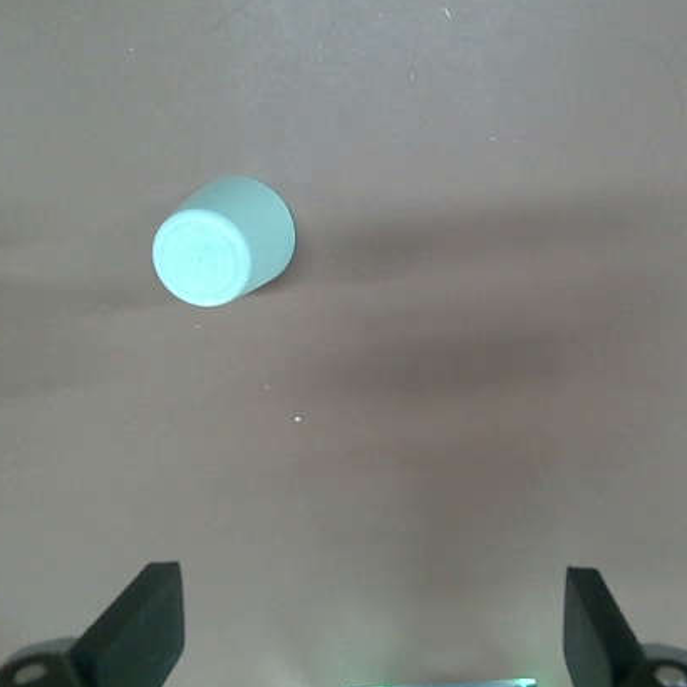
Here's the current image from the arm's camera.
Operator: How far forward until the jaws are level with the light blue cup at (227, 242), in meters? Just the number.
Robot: 0.210
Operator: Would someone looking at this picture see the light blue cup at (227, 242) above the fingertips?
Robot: yes
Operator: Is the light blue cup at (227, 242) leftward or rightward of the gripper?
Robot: left
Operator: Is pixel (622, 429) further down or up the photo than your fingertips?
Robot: up
